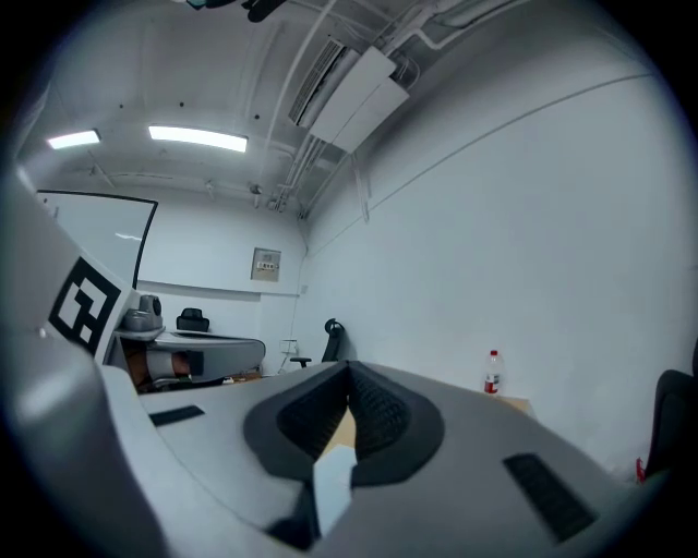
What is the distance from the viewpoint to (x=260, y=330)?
2453 mm

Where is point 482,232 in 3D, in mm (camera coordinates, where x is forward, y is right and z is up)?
(708, 684, 243)

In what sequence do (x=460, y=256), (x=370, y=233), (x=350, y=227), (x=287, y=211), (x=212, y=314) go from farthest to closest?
(x=287, y=211) > (x=212, y=314) > (x=350, y=227) > (x=370, y=233) > (x=460, y=256)

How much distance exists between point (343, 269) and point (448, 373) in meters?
1.378

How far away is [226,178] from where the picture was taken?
205.2 cm

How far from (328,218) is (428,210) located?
5.312ft

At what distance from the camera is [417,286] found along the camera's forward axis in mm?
1032

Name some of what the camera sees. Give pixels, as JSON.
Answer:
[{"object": "bottle", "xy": [494, 373]}]

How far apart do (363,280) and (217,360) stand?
4.648 feet

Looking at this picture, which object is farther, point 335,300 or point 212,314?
point 212,314

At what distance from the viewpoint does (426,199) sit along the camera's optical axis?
1015mm

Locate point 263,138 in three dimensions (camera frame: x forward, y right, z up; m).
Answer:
(1.606, -1.145, 1.830)

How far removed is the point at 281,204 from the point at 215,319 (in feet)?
7.432

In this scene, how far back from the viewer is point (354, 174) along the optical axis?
1.874 meters

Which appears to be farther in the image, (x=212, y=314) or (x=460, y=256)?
(x=212, y=314)

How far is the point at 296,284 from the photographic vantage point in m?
2.855

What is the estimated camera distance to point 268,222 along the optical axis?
274.7 cm

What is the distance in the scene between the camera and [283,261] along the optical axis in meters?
2.796
